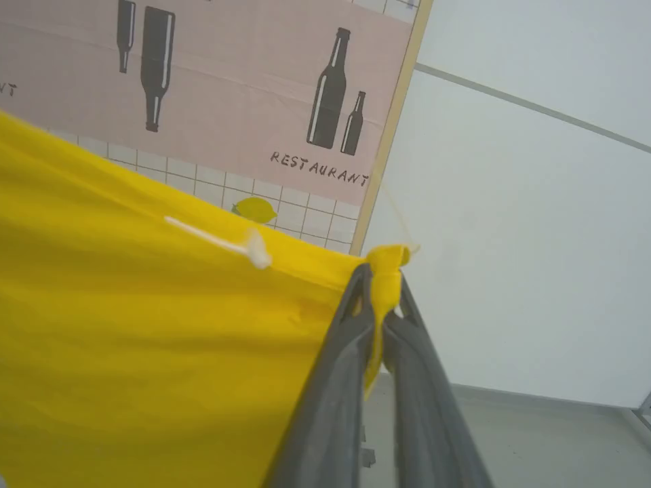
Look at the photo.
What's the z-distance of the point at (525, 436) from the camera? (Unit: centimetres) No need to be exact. From the viewpoint of this photo, the point at (525, 436) is 96 centimetres away.
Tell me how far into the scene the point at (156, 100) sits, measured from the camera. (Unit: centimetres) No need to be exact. In this image, the depth of the point at (156, 100) is roughly 56 centimetres.
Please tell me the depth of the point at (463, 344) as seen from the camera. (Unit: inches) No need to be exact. The point at (463, 344) has a depth from the camera of 36 inches.
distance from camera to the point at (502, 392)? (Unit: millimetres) The depth of the point at (502, 392) is 990 millimetres.
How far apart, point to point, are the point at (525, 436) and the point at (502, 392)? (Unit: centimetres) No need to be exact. The distance of the point at (525, 436) from the point at (502, 392) is about 15 centimetres.
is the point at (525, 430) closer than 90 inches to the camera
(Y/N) Y
